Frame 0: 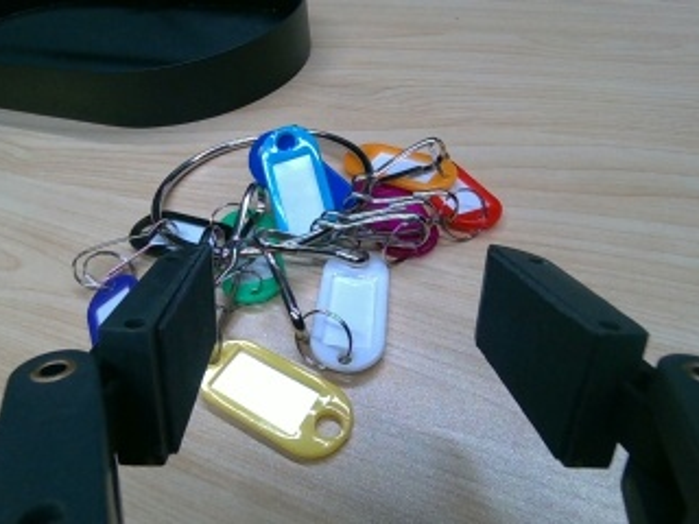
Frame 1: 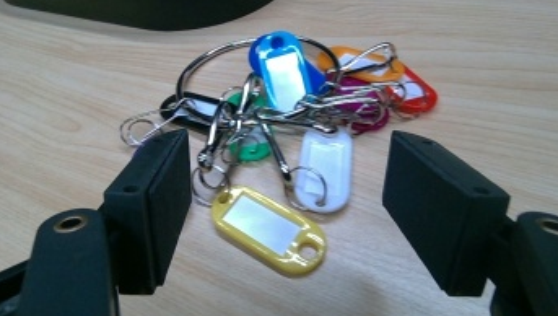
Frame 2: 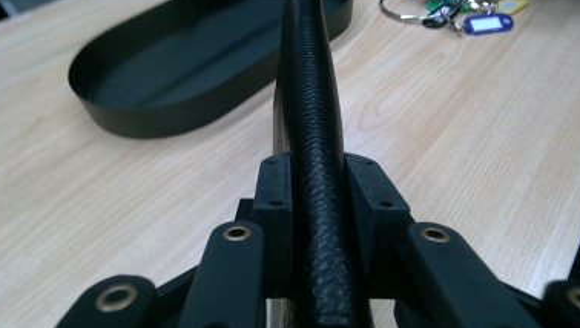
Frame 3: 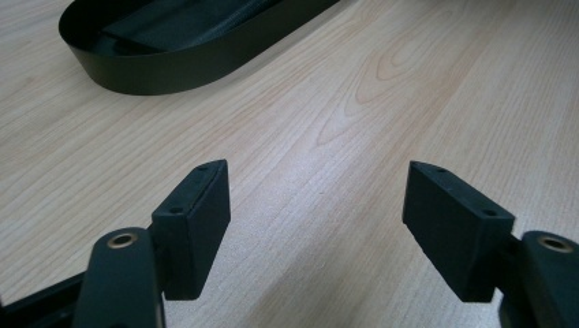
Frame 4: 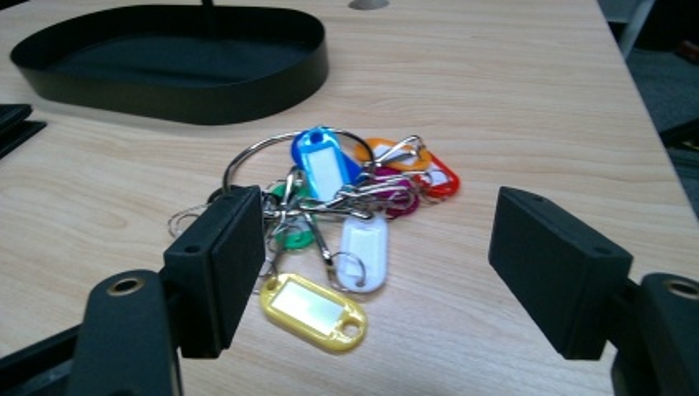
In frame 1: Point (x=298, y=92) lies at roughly 16.7 centimeters from the camera.
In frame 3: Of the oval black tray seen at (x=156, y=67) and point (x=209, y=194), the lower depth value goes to point (x=209, y=194).
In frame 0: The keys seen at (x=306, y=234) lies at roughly 15.9 centimeters from the camera.
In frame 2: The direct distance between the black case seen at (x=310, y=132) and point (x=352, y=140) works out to 12.6 centimeters.
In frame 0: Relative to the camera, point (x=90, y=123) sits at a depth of 24.1 centimeters.
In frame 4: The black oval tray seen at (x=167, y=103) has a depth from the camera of 25.5 centimeters.
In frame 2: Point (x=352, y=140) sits 23.9 centimeters from the camera.
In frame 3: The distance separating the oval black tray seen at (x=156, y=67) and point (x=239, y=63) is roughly 5.9 centimeters.
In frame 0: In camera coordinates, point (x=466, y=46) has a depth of 27.0 centimeters.
